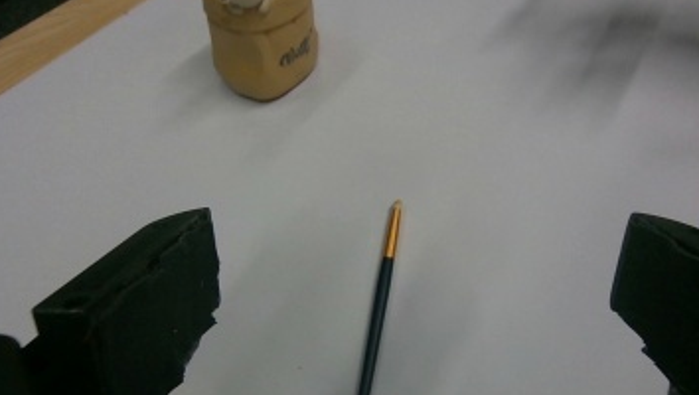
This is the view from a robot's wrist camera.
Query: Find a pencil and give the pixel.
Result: (378, 318)
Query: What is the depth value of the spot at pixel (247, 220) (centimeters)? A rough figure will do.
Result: Around 28 centimeters.
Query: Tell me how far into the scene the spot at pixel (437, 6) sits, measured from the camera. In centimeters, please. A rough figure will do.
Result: 41 centimeters, roughly.
